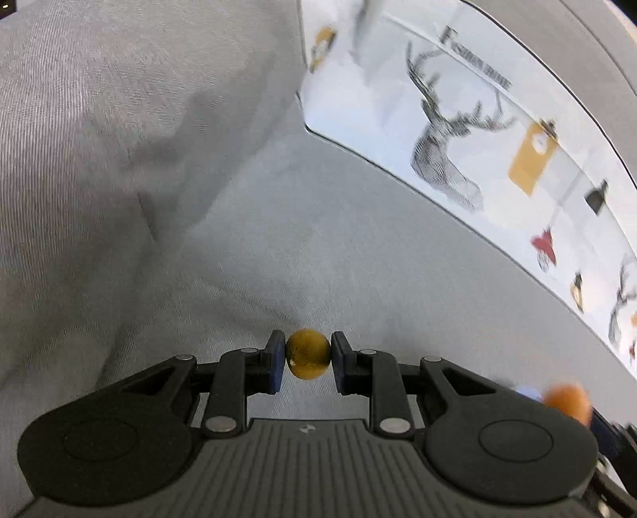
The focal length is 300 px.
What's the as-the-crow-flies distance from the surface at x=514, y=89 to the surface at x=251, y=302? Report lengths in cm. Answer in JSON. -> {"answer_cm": 45.3}
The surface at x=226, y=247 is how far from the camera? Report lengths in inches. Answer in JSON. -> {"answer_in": 8.9}
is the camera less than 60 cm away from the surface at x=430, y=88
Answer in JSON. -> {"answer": true}
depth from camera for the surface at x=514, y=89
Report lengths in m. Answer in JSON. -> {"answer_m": 0.299}
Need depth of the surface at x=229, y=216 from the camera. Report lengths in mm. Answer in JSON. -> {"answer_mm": 237}
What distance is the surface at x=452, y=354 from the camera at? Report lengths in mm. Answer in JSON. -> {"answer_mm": 256}
